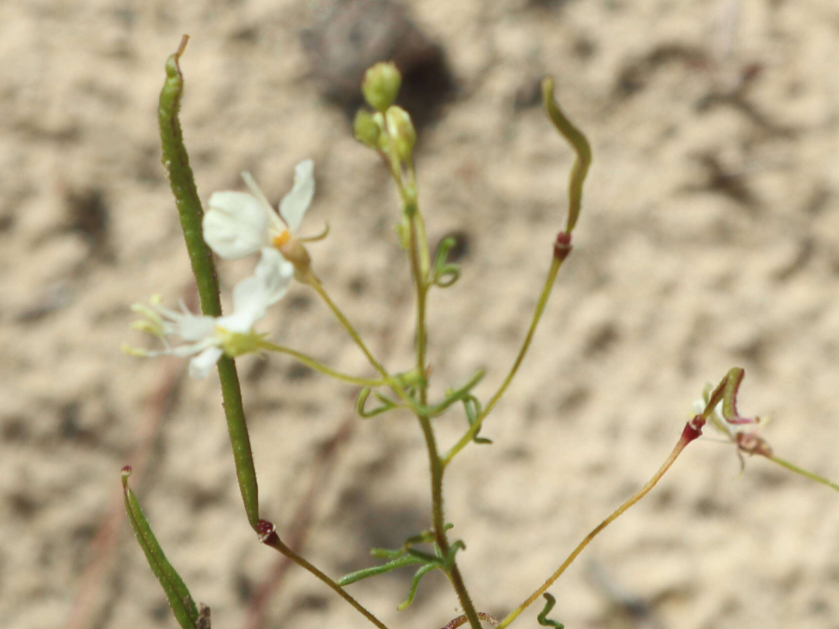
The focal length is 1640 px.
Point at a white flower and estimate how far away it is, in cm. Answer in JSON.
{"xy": [222, 328], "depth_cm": 12.9}
